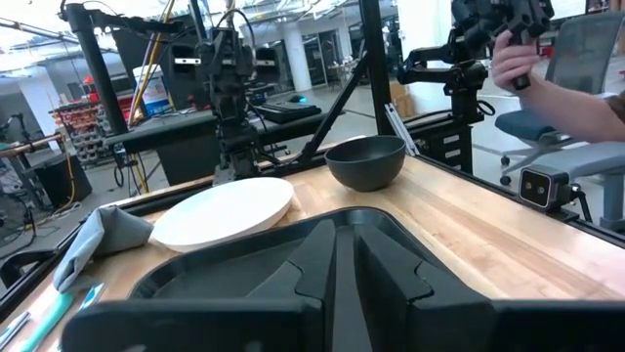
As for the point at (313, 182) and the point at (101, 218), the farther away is the point at (313, 182).
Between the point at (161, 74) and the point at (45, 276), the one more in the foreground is the point at (45, 276).
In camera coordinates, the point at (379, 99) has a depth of 791 mm.
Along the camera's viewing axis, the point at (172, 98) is 1327 mm out.
